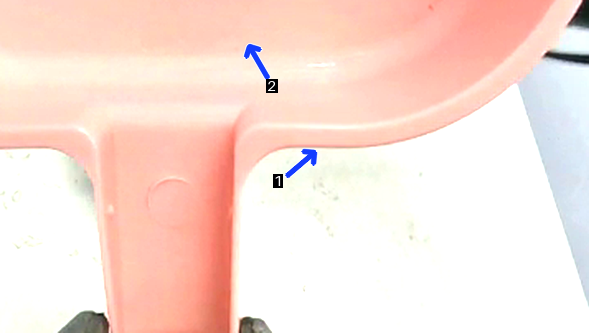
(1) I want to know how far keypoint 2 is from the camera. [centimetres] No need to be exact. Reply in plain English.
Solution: That's 14 centimetres.
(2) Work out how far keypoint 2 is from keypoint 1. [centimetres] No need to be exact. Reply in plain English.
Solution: I'd say 52 centimetres.
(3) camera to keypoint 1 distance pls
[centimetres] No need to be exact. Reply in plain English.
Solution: Close to 66 centimetres.
